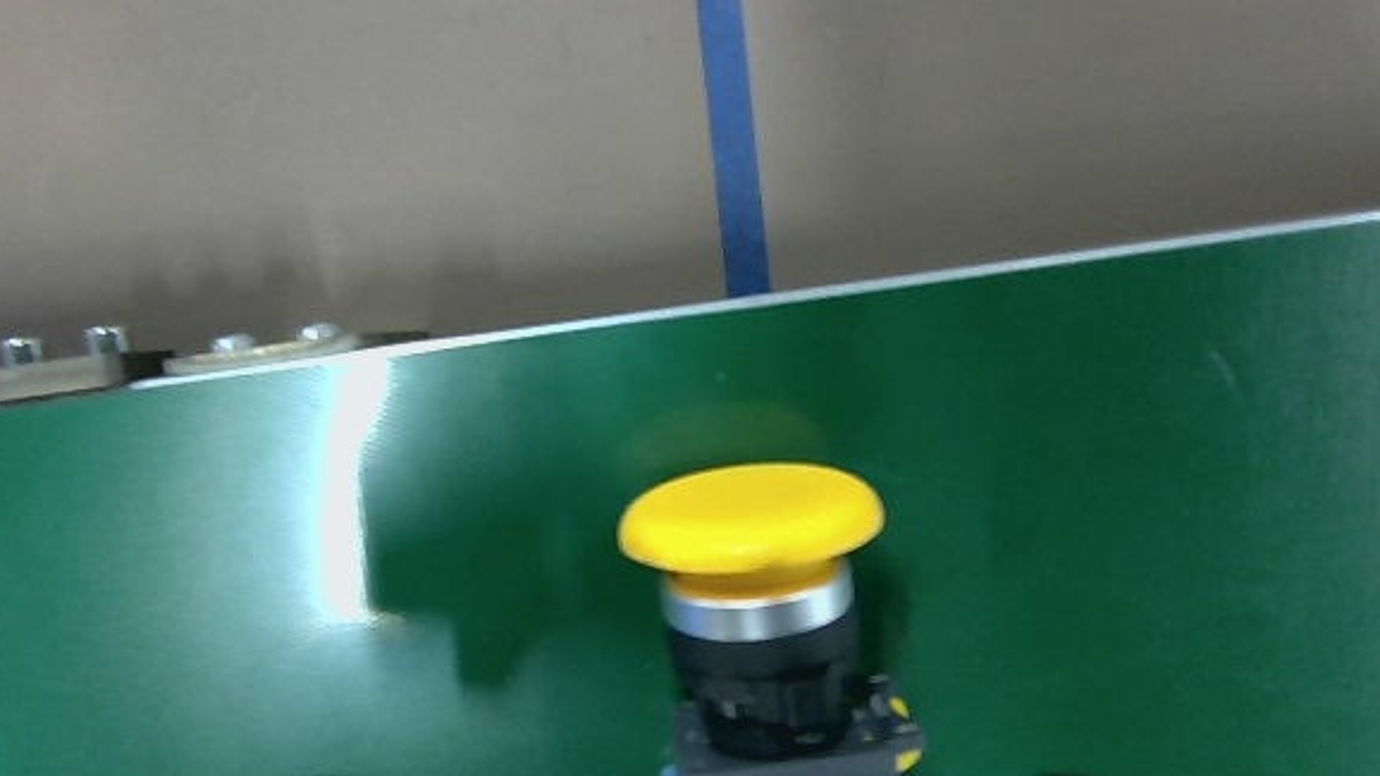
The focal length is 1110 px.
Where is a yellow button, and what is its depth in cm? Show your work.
Location: (741, 519)
Endpoints: (621, 519), (884, 519)
Span in pixels = 884 - 621 = 263 px
True span ≈ 4.3 cm
Distance = focal length × true span / span in pixels = 1110 × 4.3 / 263 = 18.1 cm
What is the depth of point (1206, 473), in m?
0.19
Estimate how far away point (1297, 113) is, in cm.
25.0
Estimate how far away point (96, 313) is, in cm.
25.3
